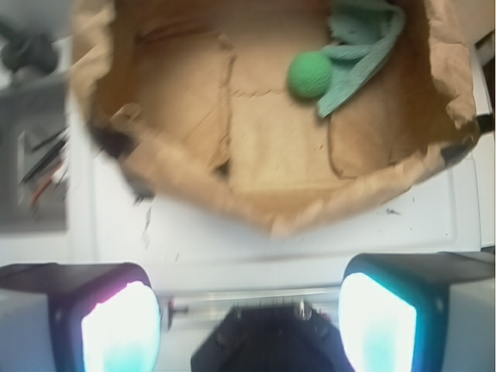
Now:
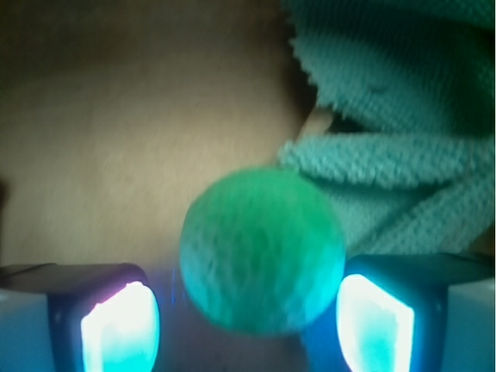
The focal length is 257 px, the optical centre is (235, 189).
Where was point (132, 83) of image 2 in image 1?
[275, 28]
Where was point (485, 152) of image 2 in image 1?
[372, 48]
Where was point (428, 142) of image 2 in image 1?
[360, 47]
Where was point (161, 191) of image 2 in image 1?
[280, 64]
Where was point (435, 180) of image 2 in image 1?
[359, 57]
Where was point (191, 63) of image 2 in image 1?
[295, 23]
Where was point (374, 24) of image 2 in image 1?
[353, 13]
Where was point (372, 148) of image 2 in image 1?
[345, 49]
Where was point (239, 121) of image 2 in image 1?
[308, 43]
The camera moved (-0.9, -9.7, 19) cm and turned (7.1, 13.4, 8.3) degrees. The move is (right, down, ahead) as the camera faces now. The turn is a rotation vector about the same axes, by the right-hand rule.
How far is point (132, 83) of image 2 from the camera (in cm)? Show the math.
In image 1: (275, 28)
Lens distortion: too large to triangulate
Estimated depth ≈ 8.2 cm
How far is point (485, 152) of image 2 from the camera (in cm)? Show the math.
In image 1: (372, 48)
Lens distortion: too large to triangulate
Estimated depth ≈ 5.2 cm
